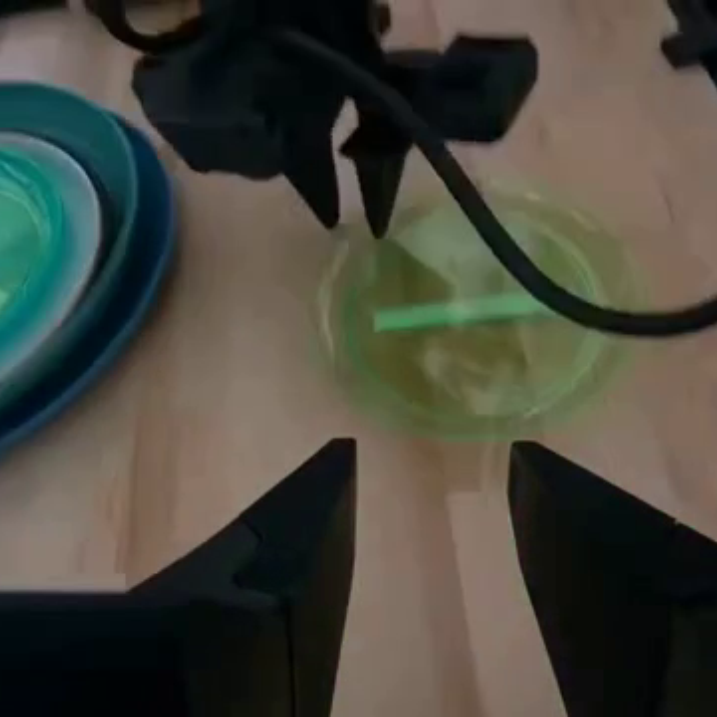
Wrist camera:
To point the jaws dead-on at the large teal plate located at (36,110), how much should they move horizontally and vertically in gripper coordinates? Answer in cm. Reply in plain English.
Aligning the claw with the large teal plate located at (36,110) in the gripper's frame takes 21.6 cm to the left and 6.8 cm up.
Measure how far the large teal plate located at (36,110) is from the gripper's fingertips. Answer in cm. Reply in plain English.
The separation between the fingertips and the large teal plate located at (36,110) measures 38.1 cm.
